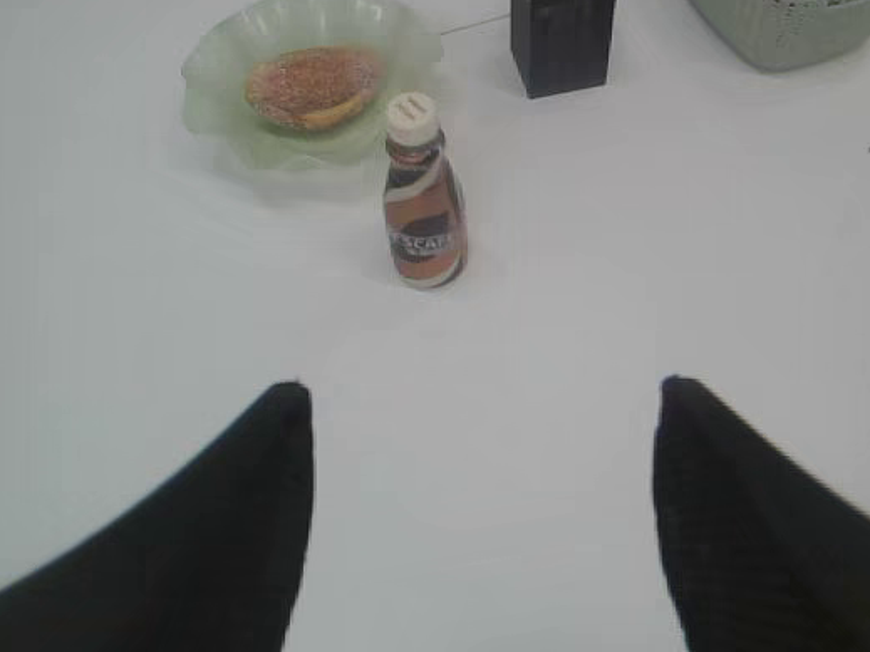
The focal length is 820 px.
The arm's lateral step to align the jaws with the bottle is 33 mm left.
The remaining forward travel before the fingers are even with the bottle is 403 mm.
